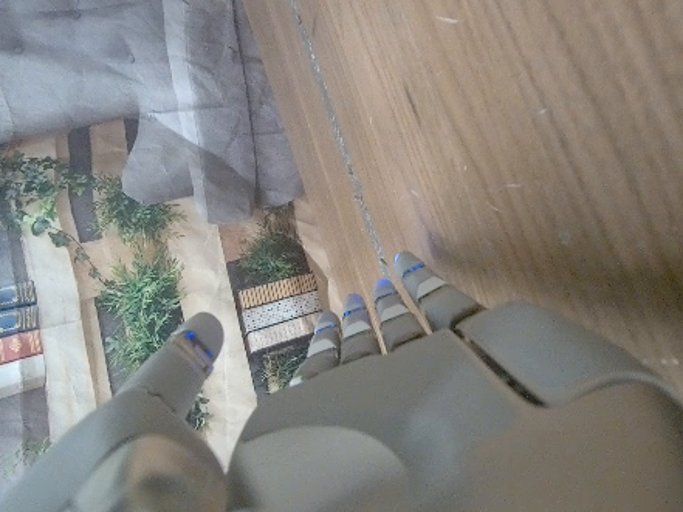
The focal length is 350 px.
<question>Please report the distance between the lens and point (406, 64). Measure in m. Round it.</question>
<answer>About 0.19 m.</answer>
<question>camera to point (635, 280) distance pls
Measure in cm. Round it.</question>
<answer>About 10 cm.</answer>
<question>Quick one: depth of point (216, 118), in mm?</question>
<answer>About 597 mm.</answer>
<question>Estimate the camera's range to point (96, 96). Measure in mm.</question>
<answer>About 574 mm.</answer>
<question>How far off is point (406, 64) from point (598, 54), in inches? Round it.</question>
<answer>About 4 in.</answer>
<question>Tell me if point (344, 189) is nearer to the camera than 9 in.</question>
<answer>No.</answer>
